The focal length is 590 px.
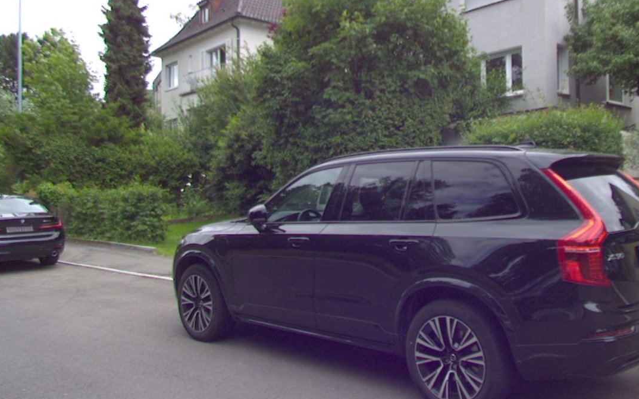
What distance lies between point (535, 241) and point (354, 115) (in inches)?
375

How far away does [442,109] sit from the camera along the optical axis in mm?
13438

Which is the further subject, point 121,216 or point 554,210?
point 121,216

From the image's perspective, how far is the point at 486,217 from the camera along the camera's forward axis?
3.77 meters

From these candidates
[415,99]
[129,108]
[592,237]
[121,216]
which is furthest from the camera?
[129,108]

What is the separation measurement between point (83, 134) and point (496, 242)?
19.0 metres

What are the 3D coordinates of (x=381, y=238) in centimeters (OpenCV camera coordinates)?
(44, 27, 417)

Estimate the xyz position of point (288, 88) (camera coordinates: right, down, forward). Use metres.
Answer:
(-0.68, -2.46, 13.54)

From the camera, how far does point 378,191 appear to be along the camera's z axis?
252 inches

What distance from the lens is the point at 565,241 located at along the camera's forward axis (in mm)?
3322

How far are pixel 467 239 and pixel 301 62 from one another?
11.1 meters

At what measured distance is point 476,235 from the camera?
363cm

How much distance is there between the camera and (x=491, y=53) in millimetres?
17791

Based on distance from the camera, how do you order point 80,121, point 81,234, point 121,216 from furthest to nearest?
point 80,121
point 81,234
point 121,216

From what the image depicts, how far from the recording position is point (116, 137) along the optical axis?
2019 centimetres

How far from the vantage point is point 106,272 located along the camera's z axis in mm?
11327

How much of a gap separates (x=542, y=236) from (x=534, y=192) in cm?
28

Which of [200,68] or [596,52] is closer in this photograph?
[596,52]

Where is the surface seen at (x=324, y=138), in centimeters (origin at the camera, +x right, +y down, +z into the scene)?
(13, -131, 1308)

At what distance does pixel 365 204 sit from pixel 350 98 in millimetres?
7343

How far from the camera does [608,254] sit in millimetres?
3257

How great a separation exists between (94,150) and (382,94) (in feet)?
35.9

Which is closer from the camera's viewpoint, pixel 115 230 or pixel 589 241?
pixel 589 241
